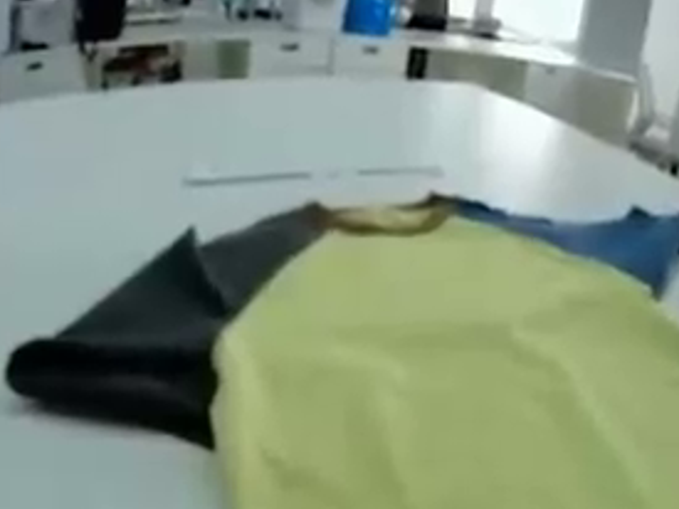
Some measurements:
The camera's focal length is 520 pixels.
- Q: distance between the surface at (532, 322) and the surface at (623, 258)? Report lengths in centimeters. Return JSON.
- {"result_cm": 14.7}
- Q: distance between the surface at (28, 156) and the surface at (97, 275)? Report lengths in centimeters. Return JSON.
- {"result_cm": 35.4}
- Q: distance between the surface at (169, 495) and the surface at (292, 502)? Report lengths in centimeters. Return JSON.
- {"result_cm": 5.4}
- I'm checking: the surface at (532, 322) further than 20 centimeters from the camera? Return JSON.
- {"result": true}
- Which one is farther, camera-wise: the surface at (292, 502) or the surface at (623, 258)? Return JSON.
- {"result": "surface at (623, 258)"}
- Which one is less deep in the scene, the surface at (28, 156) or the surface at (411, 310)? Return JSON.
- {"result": "surface at (411, 310)"}
